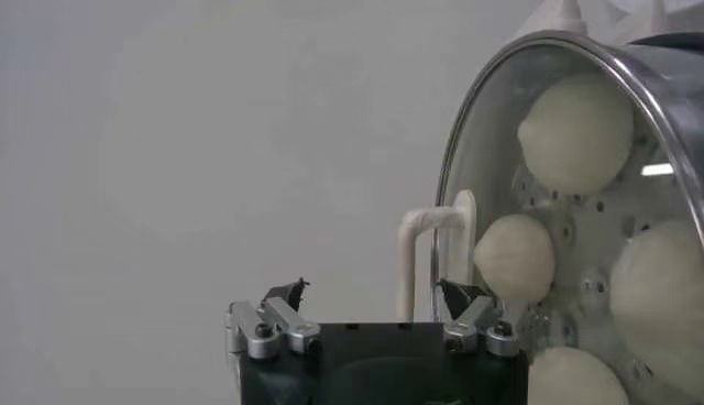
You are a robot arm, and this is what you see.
[request] Find which of the surface at 536,165 and the surface at 66,53 lies farther from the camera.
[reply] surface at 66,53
[request] What is the depth value of the surface at 538,32 in inches?
[reply] 7.5
[request] Distance of the surface at 196,324 from the lens in inches?
[reply] 19.9
[request] Does the surface at 300,236 appear deeper in the image than the surface at 548,233?
[reply] yes
[request] Taking depth into account, what's the distance between the surface at 66,53 and the surface at 196,324 in inches?
[reply] 16.2
[request] For this image, determine the depth of the surface at 353,264. Use inches.
[reply] 20.8
